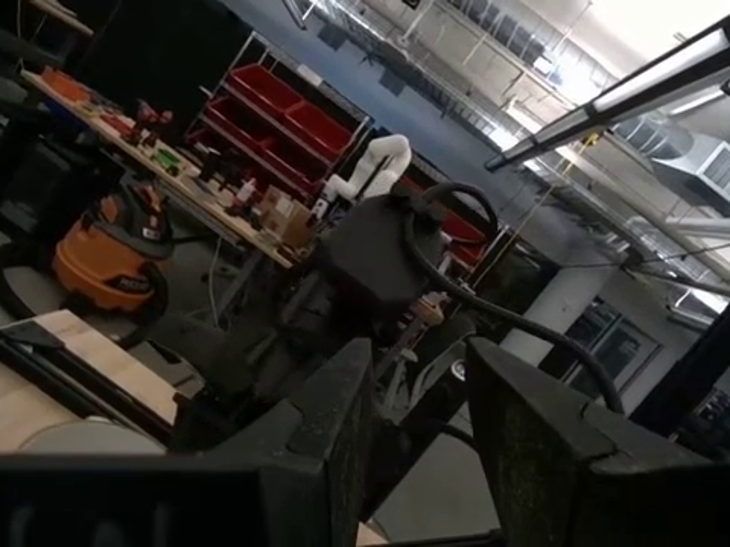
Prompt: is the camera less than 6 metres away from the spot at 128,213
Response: Yes

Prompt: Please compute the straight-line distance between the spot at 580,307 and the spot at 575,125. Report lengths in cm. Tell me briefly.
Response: Straight-line distance, the spot at 580,307 to the spot at 575,125: 245.7 centimetres.

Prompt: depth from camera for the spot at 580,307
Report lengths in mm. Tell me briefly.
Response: The depth of the spot at 580,307 is 4922 millimetres.

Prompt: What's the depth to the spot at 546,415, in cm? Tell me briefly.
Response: The spot at 546,415 has a depth from the camera of 6.8 centimetres.

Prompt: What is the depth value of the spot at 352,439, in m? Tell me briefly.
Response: The z-distance from the camera to the spot at 352,439 is 0.079 metres.

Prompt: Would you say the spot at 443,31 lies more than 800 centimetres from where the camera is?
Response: No

